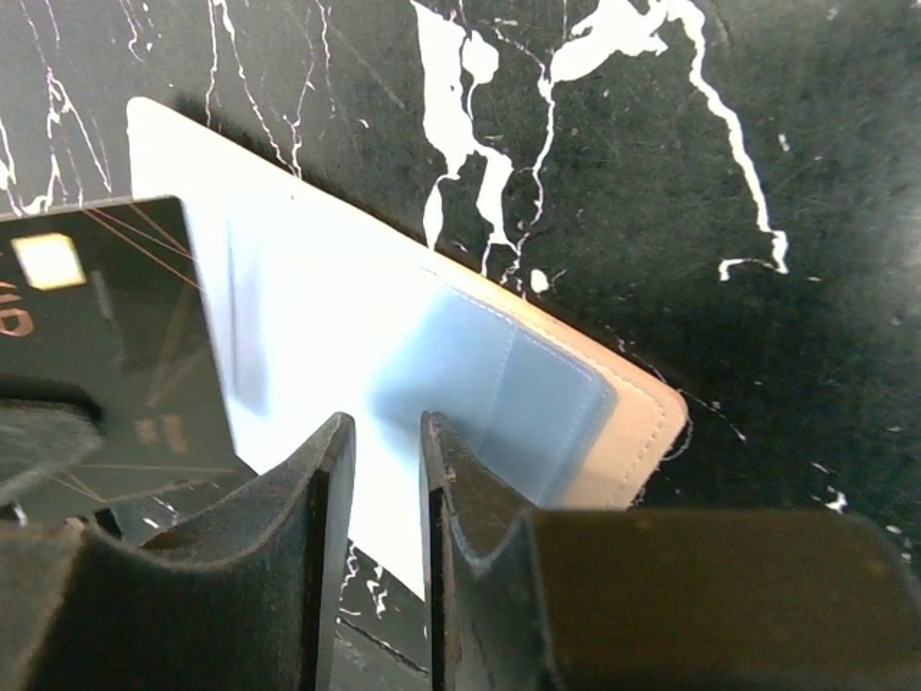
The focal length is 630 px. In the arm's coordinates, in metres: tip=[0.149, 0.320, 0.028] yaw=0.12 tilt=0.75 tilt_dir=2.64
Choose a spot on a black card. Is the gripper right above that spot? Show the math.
Black card: pixel (52, 298)
Where the gripper would land: (410, 406)
Gap right in the image ≈ -0.046 m
Gap up in the image ≈ 0.036 m
Image right, in the arm's axes = (cos(yaw), sin(yaw)) = (cos(0.12), sin(0.12)) = (0.993, 0.120)
Image up, in the arm's axes = (-sin(yaw), cos(yaw)) = (-0.120, 0.993)
Move = gap right × image right + gap up × image up = -0.046 × (0.993, 0.120) + 0.036 × (-0.120, 0.993) = (-0.050, 0.030) m
Goal = tip + move = (0.149, 0.320) + (-0.050, 0.030) = (0.099, 0.350) m
Length of the move = √((-0.050)² + 0.030²) = 0.058 m
Lined up (within 0.02 m)? 0.058 ≥ 0.02, so no
